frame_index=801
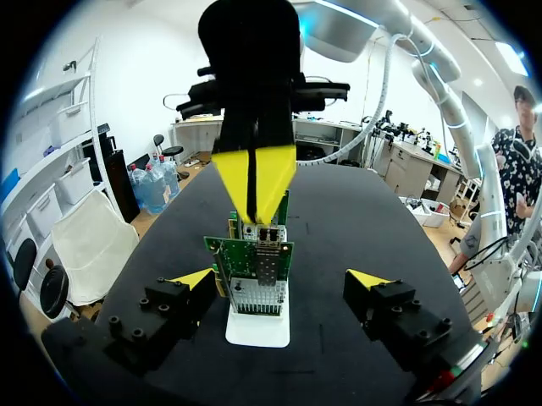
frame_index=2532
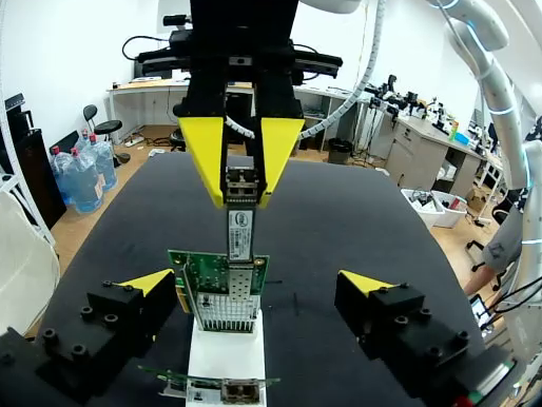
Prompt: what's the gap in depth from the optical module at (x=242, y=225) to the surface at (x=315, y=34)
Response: 1975 millimeters.

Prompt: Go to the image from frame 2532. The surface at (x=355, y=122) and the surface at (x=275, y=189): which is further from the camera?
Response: The surface at (x=355, y=122).

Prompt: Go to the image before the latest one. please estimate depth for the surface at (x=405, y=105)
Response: 2129 millimeters.

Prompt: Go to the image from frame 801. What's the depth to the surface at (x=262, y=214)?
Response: 89 millimeters.

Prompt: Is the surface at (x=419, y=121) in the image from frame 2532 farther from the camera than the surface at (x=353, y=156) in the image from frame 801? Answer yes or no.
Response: No.

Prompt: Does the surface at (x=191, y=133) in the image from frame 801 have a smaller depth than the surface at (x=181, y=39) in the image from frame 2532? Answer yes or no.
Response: No.

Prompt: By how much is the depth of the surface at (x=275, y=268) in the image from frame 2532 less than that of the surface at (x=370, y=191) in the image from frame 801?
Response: 225 millimeters.

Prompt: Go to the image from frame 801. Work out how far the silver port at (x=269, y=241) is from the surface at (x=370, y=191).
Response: 525 millimeters.

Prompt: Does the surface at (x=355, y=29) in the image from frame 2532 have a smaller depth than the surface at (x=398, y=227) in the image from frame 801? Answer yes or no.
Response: No.

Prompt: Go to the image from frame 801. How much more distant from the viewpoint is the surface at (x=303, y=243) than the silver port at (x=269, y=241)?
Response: 213 millimeters.

